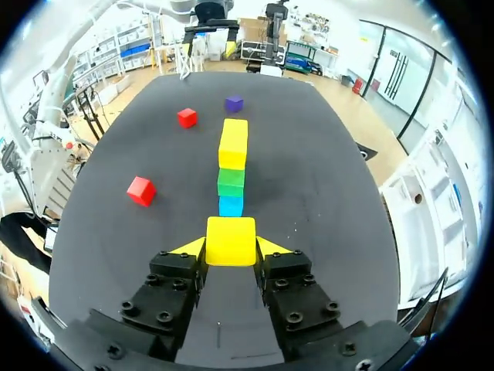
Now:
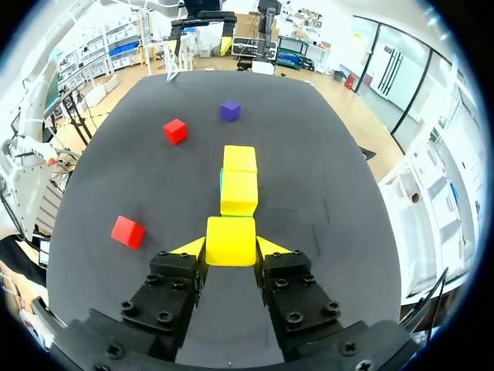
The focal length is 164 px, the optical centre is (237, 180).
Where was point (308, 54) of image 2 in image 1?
[316, 59]
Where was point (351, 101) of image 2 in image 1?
[358, 106]
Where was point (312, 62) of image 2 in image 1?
[320, 66]
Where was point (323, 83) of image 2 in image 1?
[331, 87]
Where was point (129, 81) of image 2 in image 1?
[141, 82]
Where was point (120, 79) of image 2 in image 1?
[131, 79]
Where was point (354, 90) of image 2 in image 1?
[362, 95]
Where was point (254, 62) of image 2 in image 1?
[262, 66]
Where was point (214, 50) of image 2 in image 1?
[223, 54]
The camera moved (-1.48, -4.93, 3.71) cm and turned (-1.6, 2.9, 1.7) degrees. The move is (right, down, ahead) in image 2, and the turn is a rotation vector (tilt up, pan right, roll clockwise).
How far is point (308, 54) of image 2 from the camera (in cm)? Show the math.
Same point in image 1: (316, 59)
Lens distortion: too large to triangulate
Depth ≈ 289.1 cm
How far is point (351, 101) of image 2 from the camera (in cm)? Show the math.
Same point in image 1: (358, 106)
Lens distortion: too large to triangulate
Depth ≈ 236.1 cm
